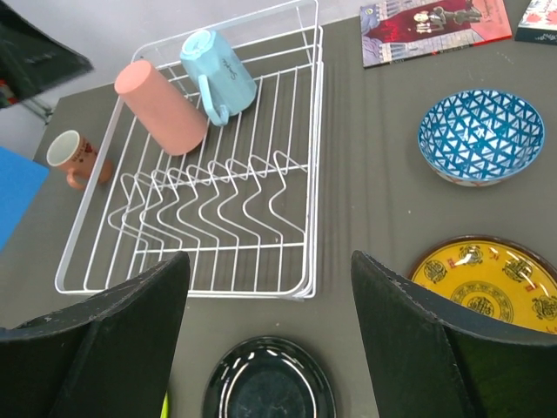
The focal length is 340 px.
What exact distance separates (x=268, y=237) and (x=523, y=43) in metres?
0.42

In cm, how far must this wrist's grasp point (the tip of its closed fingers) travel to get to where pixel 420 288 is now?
6.6

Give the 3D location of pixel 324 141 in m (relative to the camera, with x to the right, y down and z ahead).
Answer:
(0.065, -0.101, 0.489)

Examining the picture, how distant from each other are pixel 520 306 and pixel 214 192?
1.303 feet

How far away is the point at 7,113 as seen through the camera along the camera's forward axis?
30.56 inches

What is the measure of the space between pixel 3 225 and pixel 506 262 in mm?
816

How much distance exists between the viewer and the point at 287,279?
16.51 inches

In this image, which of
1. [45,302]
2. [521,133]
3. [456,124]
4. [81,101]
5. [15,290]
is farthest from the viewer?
[81,101]

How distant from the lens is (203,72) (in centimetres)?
47.8

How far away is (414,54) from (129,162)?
1.665 ft

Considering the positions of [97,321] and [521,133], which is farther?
[521,133]

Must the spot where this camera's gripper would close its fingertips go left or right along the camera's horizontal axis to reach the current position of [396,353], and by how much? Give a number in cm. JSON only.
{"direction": "right", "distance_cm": 3.7}

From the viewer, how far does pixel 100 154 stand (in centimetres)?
47.1

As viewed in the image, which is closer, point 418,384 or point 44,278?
point 418,384

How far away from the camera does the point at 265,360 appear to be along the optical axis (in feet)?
1.24

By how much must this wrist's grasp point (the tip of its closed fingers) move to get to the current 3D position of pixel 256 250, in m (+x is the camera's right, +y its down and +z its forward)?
(-0.026, 0.030, 0.301)

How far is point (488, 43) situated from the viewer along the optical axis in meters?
0.47

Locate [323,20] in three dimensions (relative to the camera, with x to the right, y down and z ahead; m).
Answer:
(0.079, -0.336, 0.595)

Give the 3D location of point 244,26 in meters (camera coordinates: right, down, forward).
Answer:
(-0.062, -0.339, 0.620)

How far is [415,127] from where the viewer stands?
45.0 cm

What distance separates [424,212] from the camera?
0.40 meters

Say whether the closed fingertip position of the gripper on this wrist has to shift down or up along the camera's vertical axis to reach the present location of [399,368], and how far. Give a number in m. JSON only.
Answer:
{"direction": "down", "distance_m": 0.023}

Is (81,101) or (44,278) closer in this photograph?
(44,278)

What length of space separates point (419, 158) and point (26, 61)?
0.42 metres

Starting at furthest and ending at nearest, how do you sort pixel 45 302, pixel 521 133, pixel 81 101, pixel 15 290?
pixel 81 101
pixel 15 290
pixel 45 302
pixel 521 133

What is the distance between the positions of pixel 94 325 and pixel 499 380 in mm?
77

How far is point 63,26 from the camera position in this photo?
0.64m
